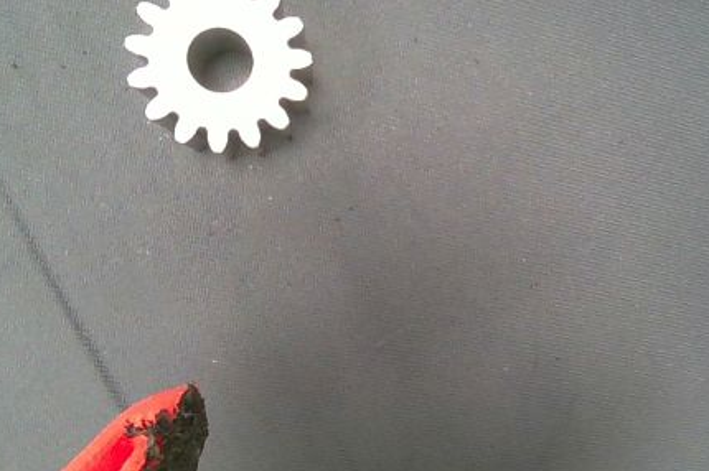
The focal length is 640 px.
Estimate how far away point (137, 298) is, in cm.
17.0
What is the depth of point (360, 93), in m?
0.176
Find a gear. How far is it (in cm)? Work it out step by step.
Location: (210, 10)
Edge pixels: (126, 46), (296, 72)
Span in pixels = sqrt((296 - 126)**2 + (72 - 46)**2) = 172 px
True span ~ 3.8 cm
Depth = focal length * true span / span in pixels = 640 * 3.8 / 172 = 14.1 cm
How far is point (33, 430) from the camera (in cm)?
16.8
